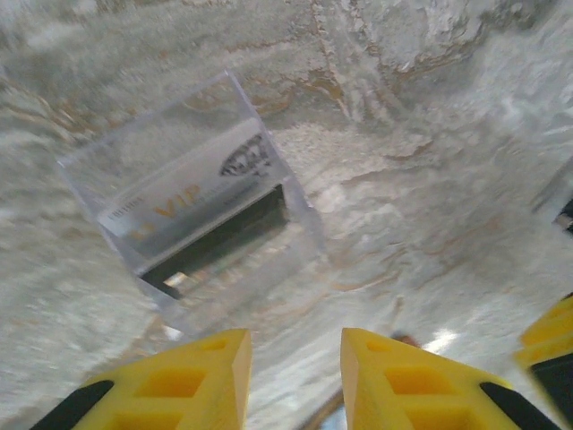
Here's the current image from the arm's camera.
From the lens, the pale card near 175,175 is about 18 centimetres away.
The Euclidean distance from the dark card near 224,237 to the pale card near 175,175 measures 5 centimetres.
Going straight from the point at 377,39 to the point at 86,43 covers 22 centimetres.
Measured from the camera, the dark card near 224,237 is 20 centimetres away.
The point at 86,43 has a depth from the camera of 25 centimetres.
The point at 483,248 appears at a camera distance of 26 centimetres.
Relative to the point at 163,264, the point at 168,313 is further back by 4 centimetres.
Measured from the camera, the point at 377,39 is 28 centimetres away.
